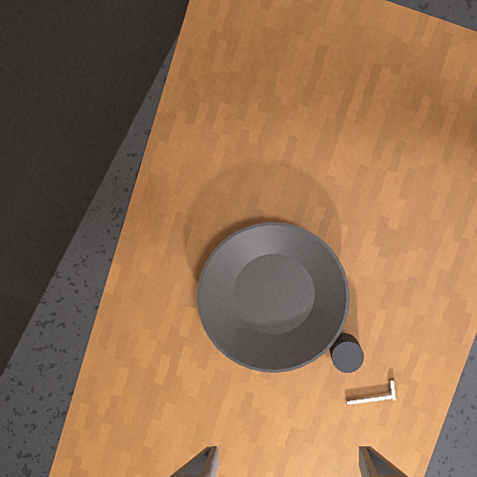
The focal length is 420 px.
the cap left-right relation to gripper: Right
required lateral move for the surface at 232,181: Left
jaw tips to the cap forward along the gripper's pointing direction: 0.260 m
sideways offset of the hex key from fingertips: Right by 0.088 m
